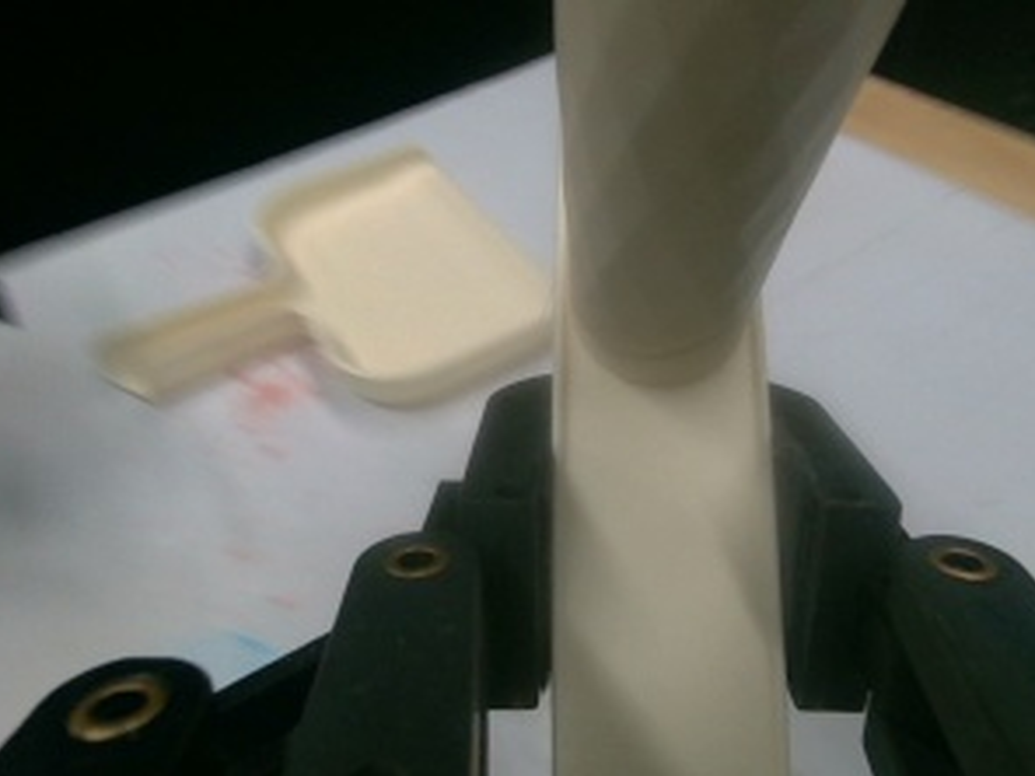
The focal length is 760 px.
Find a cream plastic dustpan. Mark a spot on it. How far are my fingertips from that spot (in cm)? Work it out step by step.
Where the fingertips would meet: pixel (646, 463), depth ≈ 11.2 cm
Cream plastic dustpan: pixel (403, 284), depth ≈ 35.5 cm
Forward = object depth − fingertip depth = 35.5 − 11.2 = 24.3 cm
Right of the fingertips ≈ -9.4 cm
Down from the fingertips ≈ -6.9 cm
Total distance = √(forward² + right² + down²) = √(24.3² + (-9.4)² + (-6.9)²) = 27.0 cm
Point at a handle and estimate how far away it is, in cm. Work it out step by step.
Position in the image: (173, 354)
Edge pixels: (108, 377), (297, 312)
Size in the image = √((297 − 108)² + (377 − 312)²) = 200 px
Physical size ≈ 8.3 cm
Distance from the camera = focal length × physical size / size in the image = 760 × 8.3 / 200 = 31.5 cm
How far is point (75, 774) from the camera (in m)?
0.052
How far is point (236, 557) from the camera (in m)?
0.260
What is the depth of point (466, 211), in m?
0.392
